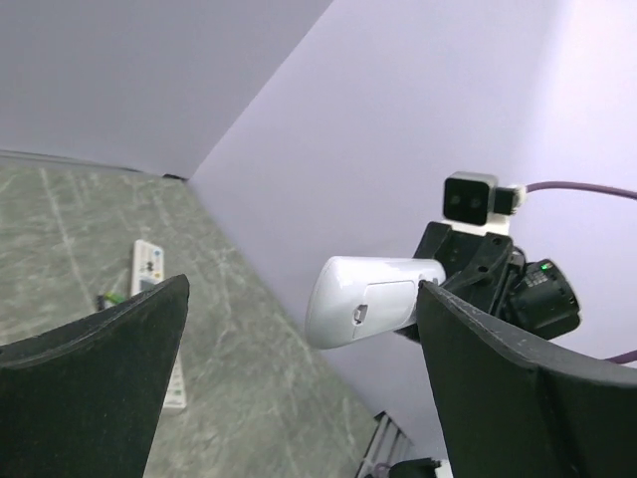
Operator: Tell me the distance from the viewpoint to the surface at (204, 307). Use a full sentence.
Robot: The depth of the surface at (204, 307) is 675 millimetres.
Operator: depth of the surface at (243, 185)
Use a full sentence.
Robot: Looking through the camera, the surface at (243, 185) is about 918 millimetres away.
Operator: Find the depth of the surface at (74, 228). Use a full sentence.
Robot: The camera is separated from the surface at (74, 228) by 587 millimetres.
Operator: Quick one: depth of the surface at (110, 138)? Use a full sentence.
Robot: From where the picture was taken, the surface at (110, 138) is about 726 millimetres away.
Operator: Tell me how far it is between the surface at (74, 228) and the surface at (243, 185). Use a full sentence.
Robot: The real-world distance between the surface at (74, 228) and the surface at (243, 185) is approximately 401 millimetres.
